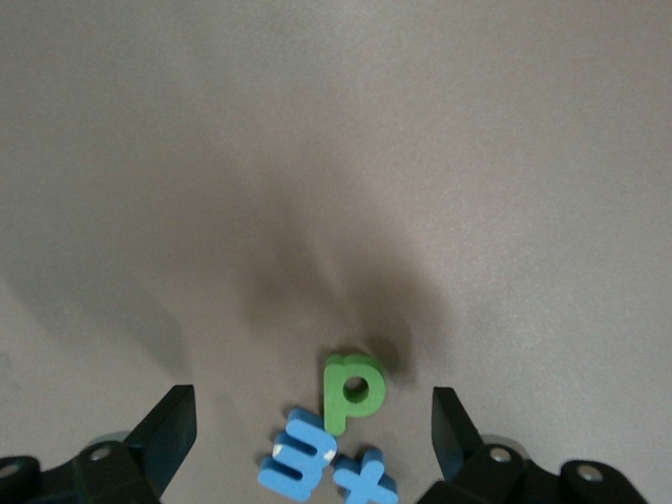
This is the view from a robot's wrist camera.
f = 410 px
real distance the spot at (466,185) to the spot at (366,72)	54 mm.
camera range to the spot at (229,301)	161 mm.
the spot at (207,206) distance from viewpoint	153 mm.
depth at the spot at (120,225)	155 mm.
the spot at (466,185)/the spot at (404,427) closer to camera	The spot at (466,185).
